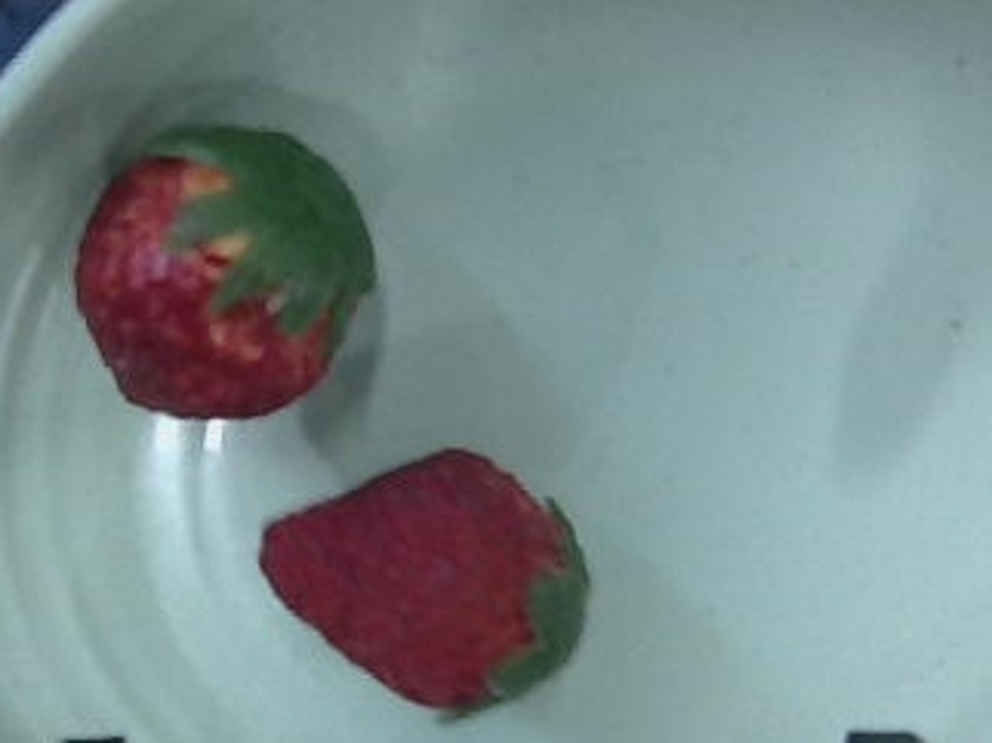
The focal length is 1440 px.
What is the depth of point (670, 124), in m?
0.164
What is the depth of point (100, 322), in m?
0.151
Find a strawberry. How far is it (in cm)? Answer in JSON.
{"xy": [223, 257], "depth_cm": 14.5}
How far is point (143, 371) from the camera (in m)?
0.152
